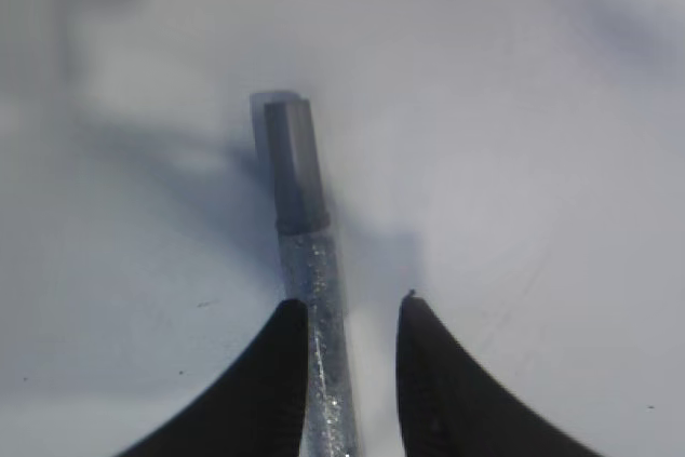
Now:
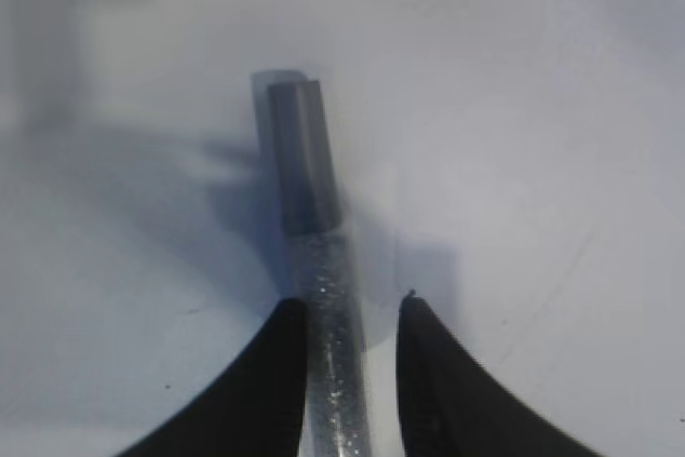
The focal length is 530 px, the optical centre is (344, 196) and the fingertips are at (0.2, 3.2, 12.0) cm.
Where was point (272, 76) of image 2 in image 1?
[270, 96]
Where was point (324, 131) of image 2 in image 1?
[314, 142]
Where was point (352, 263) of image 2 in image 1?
[337, 257]
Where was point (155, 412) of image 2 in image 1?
[170, 395]
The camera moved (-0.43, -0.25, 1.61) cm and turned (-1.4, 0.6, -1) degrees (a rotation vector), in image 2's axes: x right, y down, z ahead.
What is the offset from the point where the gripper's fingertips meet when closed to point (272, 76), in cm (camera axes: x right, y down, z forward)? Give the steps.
Match in image 1: (270, 96)
Lens distortion: small
Without the rotation = (270, 96) rotated by (1.4, -0.6, 1) degrees = (266, 81)
Shift in x = 266 − 272 = -6 px, too small to triangulate
Depth ≈ 11.8 cm
Right of the camera = (x − centre x) × depth / focal length = (272 − 344) × 11.8 / 530 = -1.6 cm
Down from the camera = (y − centre y) × depth / focal length = (76 − 196) × 11.8 / 530 = -2.7 cm
From the fingertips = (right, down, depth) − fingertips = (-1.6, -2.7, 11.8) − (0.2, 3.2, 12.0) = (-1.8, -5.9, -0.2) cm
Would the fingertips close on that exact spot? no
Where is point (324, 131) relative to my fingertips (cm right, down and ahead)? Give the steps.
Match in image 1: (314, 142)
Lens distortion: small
Without the rotation = (314, 142) rotated by (1.4, -0.6, 1) degrees = (309, 128)
Shift in x = 309 − 324 = -15 px
Pixels from centre = 309 − 344 = -35 px
Depth = (focal length × move right − pixels from centre × move ahead) / shift = (530 × (-0.43) − (-35) × 1.61) / (-15) = (-227.9 − (-56.35)) / (-15) = -171.55 / (-15) = 11.4 cm
Right of the camera = (x − centre x) × depth / focal length = (324 − 344) × 11.4 / 530 = -0.4 cm
Down from the camera = (y − centre y) × depth / focal length = (131 − 196) × 11.4 / 530 = -1.4 cm
From the fingertips = (right, down, depth) − fingertips = (-0.4, -1.4, 11.4) − (0.2, 3.2, 12.0) = (-0.6, -4.6, -0.6) cm
Would the fingertips close on that exact spot? no
